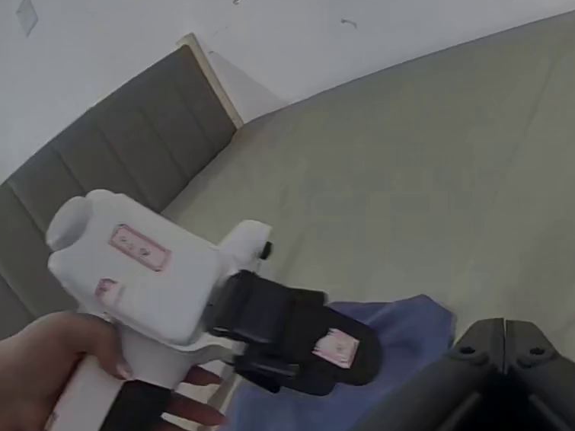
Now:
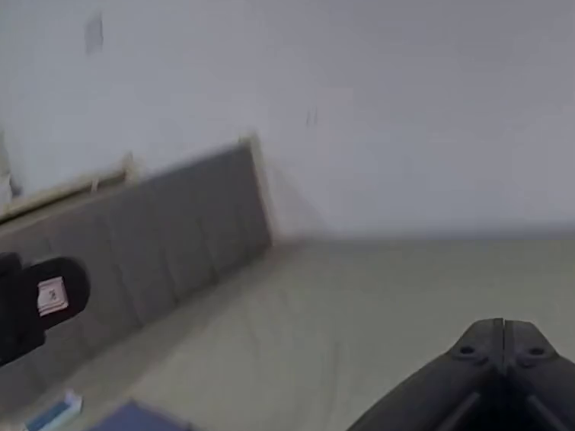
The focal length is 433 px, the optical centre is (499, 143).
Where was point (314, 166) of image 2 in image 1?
[253, 43]
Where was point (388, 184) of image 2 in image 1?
[326, 36]
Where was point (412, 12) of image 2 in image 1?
out of view
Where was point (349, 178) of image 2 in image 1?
[288, 42]
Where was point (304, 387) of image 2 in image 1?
hidden
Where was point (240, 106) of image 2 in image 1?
[171, 13]
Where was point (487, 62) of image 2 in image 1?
out of view
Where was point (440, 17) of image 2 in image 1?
out of view
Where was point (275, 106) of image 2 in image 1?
out of view
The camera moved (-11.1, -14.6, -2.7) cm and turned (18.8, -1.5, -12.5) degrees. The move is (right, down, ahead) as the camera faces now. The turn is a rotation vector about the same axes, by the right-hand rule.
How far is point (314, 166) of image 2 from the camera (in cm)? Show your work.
In image 1: (253, 43)
Lens distortion: too large to triangulate
Depth ≈ 138.1 cm
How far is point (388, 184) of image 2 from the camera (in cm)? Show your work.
In image 1: (326, 36)
Lens distortion: too large to triangulate
Depth ≈ 133.6 cm
